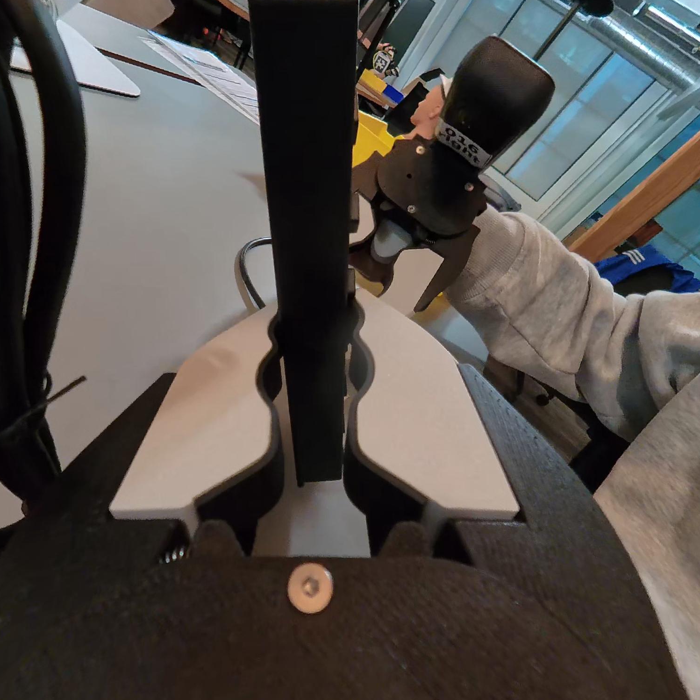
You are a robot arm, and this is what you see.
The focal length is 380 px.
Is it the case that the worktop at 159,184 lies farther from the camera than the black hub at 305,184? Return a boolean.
true
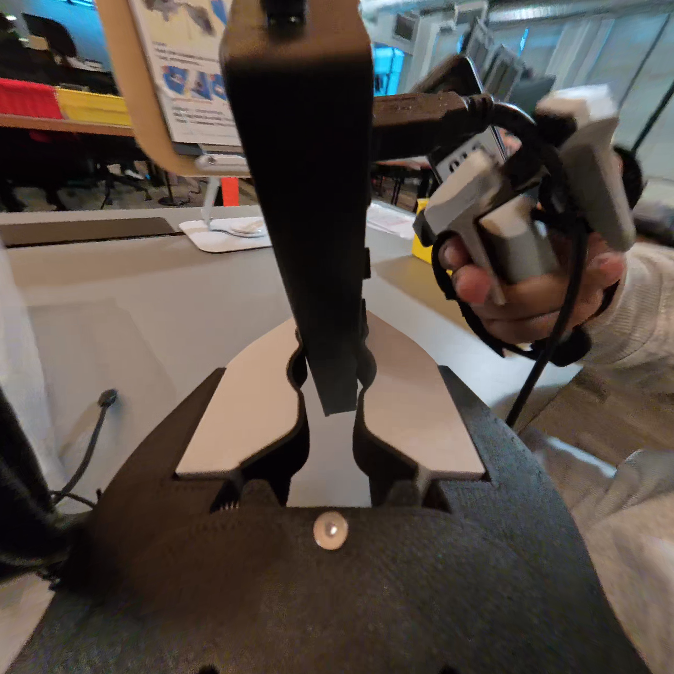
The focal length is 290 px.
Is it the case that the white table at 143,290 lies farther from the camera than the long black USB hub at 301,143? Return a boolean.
true
